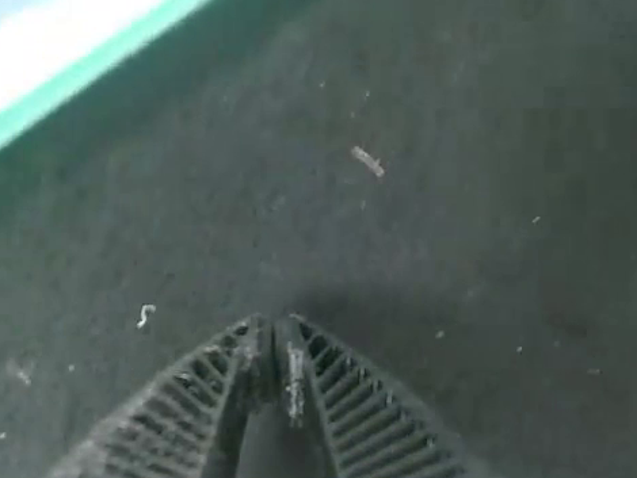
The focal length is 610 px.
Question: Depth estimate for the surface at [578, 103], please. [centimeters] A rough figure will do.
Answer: About 16 centimeters.

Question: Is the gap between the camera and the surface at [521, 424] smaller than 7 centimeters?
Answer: No

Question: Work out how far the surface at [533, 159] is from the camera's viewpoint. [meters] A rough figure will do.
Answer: Estimated at 0.16 meters.

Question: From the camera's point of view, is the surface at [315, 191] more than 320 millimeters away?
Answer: No

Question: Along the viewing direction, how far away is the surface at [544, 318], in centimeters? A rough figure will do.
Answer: The depth is 15 centimeters.

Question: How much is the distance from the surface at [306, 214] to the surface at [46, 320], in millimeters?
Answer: About 64 millimeters, straight-line.

